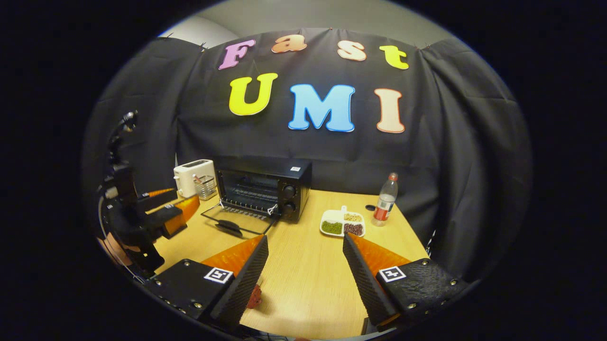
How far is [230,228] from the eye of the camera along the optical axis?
1.226 ft

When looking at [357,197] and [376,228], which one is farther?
[357,197]

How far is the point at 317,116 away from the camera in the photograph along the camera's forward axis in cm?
71.0

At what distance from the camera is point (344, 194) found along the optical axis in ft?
2.339

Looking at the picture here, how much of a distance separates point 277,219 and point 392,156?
0.648 m

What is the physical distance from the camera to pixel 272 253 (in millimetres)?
340

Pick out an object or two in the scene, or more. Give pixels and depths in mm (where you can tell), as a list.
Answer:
- dish (342,223): 459 mm
- lowered door (234,219)
- oven (262,192): 609 mm

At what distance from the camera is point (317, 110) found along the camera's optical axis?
704mm

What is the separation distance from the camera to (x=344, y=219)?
0.477 metres

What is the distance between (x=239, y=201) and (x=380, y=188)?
669mm

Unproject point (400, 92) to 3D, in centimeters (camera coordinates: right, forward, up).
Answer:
(53.3, 60.9, 51.9)

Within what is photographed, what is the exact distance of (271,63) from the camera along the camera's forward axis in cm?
67.9

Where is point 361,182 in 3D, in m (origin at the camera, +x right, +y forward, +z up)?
(0.289, 0.739, -0.047)

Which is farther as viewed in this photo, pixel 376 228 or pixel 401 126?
pixel 401 126

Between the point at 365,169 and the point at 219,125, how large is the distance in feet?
2.949

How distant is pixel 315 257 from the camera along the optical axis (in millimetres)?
332

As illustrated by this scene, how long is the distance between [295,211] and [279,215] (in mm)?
62
